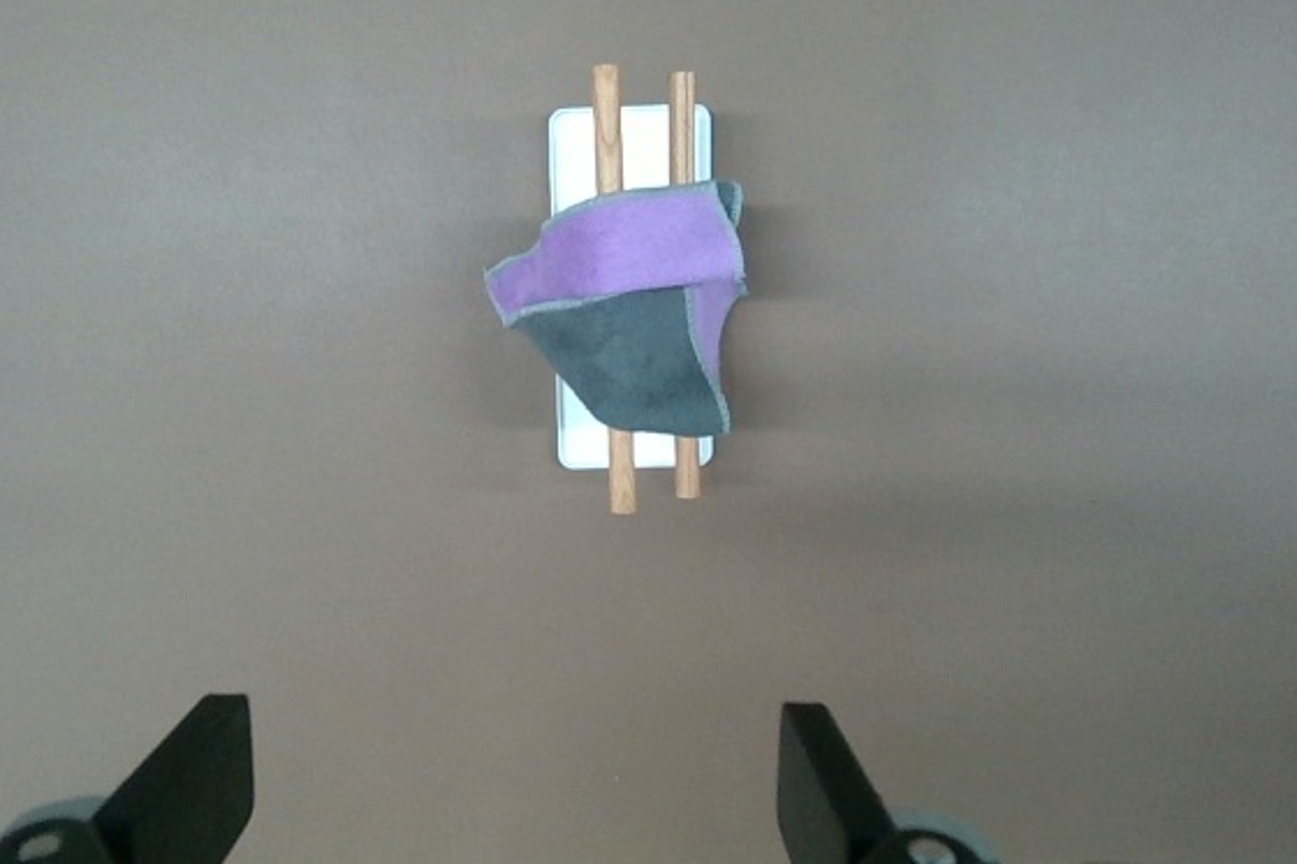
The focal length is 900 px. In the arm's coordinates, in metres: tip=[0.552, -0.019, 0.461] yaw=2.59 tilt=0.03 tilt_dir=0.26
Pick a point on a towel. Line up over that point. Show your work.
Towel: pixel (631, 279)
Spot straight below the gripper: (575, 432)
Gap right in the image ≈ 0.034 m
Gap up in the image ≈ 0.098 m
Image right, in the arm's axes = (cos(yaw), sin(yaw)) = (cos(2.59), sin(2.59)) = (-0.852, 0.524)
Image up, in the arm's axes = (-sin(yaw), cos(yaw)) = (-0.524, -0.852)
Move = gap right × image right + gap up × image up = 0.034 × (-0.852, 0.524) + 0.098 × (-0.524, -0.852) = (-0.080, -0.066) m
Goal = tip + move = (0.552, -0.019) + (-0.080, -0.066) = (0.472, -0.085) m
Distance to move = √((-0.080)² + (-0.066)²) = 0.104 m
Lined up to begin with (within 0.02 m)? 0.104 ≥ 0.02, so no
